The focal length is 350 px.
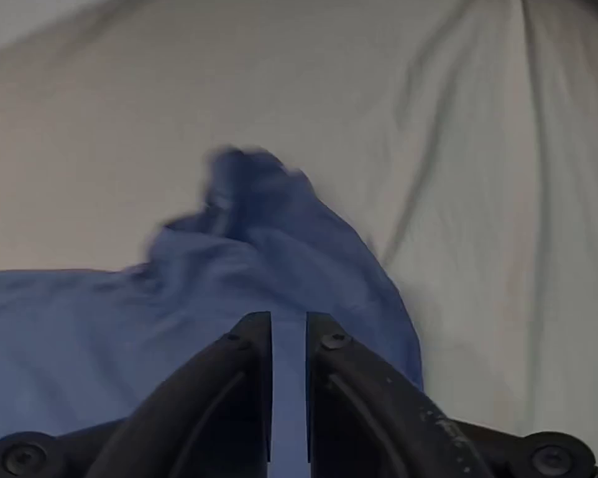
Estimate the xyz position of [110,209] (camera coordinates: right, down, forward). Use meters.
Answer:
(-0.207, -0.025, 0.355)

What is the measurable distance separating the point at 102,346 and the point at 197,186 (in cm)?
18.2

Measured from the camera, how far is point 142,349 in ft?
0.86

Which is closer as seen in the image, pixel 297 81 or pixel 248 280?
pixel 248 280

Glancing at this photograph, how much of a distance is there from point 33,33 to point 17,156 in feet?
2.91

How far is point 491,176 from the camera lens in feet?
0.96

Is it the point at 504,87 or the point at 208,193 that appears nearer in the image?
the point at 208,193

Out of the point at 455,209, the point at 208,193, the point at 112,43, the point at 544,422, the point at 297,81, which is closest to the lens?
the point at 544,422

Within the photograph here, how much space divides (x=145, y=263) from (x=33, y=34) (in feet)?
4.10

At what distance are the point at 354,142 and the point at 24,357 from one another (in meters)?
0.40

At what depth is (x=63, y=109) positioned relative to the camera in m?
0.51

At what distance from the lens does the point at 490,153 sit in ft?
1.01

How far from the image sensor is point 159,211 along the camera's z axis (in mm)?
341

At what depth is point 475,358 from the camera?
22.2 centimetres

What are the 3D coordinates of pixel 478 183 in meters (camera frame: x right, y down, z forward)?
(0.164, -0.044, 0.293)

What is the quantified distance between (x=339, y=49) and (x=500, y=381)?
17.74 inches

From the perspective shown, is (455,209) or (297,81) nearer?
(455,209)

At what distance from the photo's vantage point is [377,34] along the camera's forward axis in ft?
1.50

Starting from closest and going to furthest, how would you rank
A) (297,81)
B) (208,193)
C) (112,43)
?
(208,193), (297,81), (112,43)

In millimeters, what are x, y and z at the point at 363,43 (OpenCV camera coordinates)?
(96, -277, 448)

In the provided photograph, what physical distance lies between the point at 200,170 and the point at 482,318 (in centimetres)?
30.1

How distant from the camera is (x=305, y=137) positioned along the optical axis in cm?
36.2

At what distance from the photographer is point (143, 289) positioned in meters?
0.28
